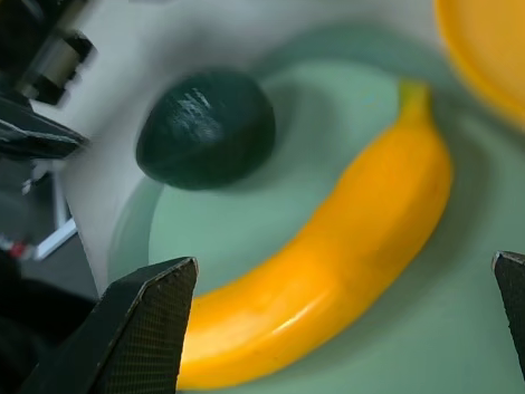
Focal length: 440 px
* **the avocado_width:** 66 millimetres.
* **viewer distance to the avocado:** 194 millimetres.
